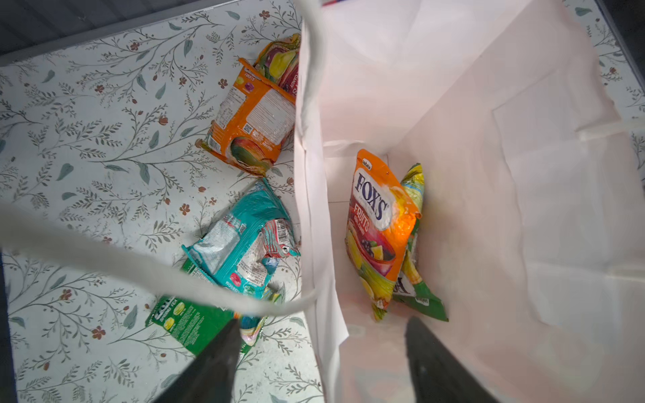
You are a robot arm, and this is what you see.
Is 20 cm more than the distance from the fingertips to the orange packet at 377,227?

Yes

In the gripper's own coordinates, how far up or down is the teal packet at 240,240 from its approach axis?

Down 9.5 cm

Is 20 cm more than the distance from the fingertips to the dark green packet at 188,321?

No

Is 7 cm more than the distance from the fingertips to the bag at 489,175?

No

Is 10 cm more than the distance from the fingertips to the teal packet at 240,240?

No

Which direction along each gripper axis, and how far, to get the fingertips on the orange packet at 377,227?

Right 5.6 cm, down 3.3 cm, forward 12.7 cm

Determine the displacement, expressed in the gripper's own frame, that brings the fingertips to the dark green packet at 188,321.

Left 18.3 cm, down 19.1 cm, forward 15.1 cm

